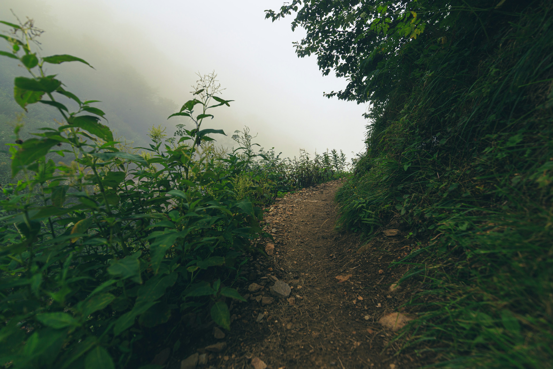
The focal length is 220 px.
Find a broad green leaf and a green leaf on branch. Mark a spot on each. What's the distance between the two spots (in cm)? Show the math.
Broad green leaf: at (121, 156), depth ≈ 48.3 cm
Green leaf on branch: at (64, 59), depth ≈ 48.3 cm
Gap across the image ≈ 24.7 cm
Depth gap = 48.3 − 48.3 = 0.0 cm
Distance = √(gap across the image² + depth gap²) = √(24.7² + 0.0²) = 24.7 cm
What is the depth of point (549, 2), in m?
0.60
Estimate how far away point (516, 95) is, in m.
0.62
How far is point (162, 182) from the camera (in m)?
0.70
